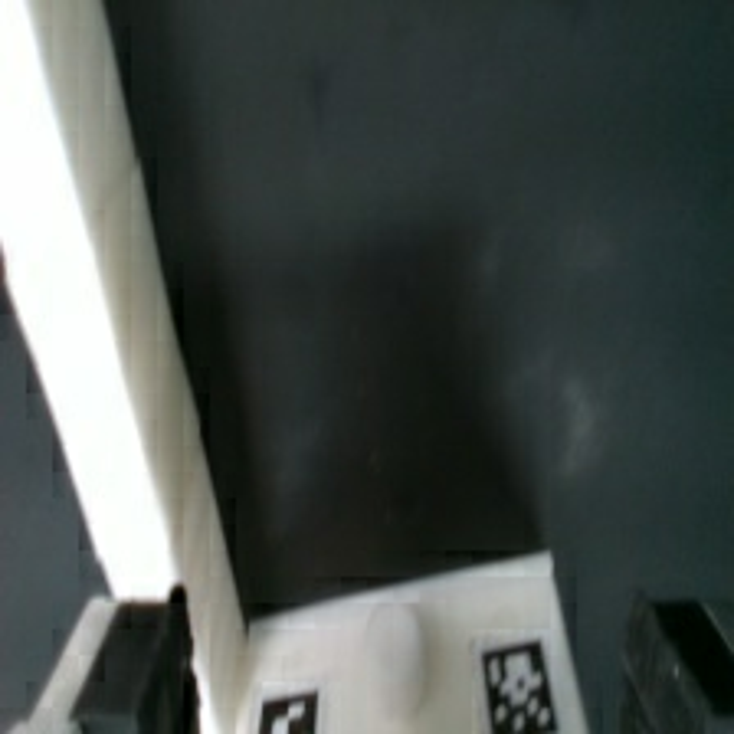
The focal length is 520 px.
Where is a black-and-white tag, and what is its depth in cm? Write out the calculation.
Location: (516, 683)
Opposite edges: (488, 695), (549, 686)
Size in pixels = sqrt((549 - 488)**2 + (695 - 686)**2) = 62 px
Actual size ~ 1.9 cm
Distance = focal length * actual size / size in pixels = 520 * 1.9 / 62 = 15.9 cm
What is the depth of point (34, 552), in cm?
18.2
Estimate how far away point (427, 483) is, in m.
0.178
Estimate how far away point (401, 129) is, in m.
0.141
